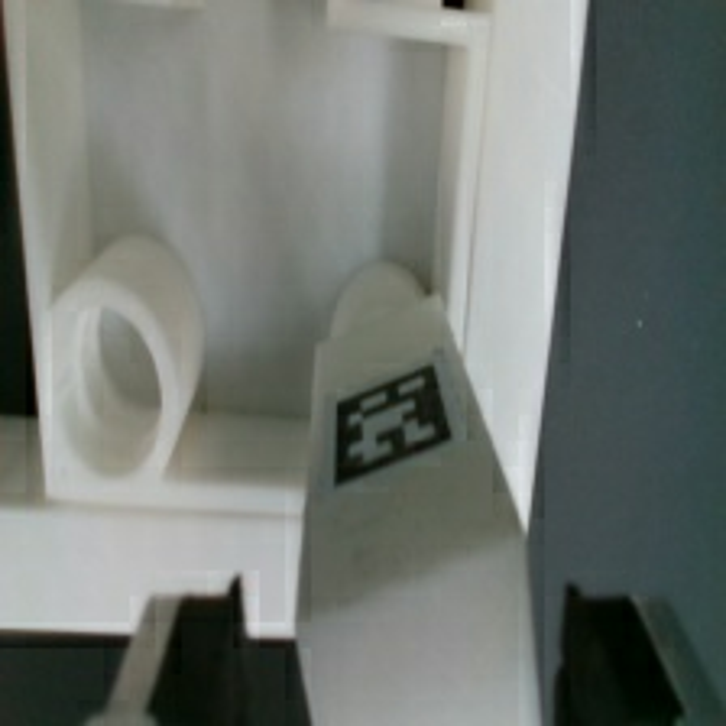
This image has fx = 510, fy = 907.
Q: Guess how far point <529, 419> is from the lens. (in centimetres)
A: Approximately 12.8 cm.
Q: Checking: how far is point <409, 251> from my camera right now? (in centimetres)
A: Approximately 14.7 cm.
Q: In this picture, how far from the camera is point <562, 309>? (in centimetres)
A: Approximately 15.5 cm.
Q: Between point <319, 520> and point <585, 319>, which is at greater depth?
A: Point <585, 319>.
Q: How far into the scene is point <679, 202>, counting from the camera? (in centimetres)
A: Approximately 15.0 cm.
Q: is point <610, 72> further away than 6 cm from cam
Write 1 for yes and 0 for no.
A: 1
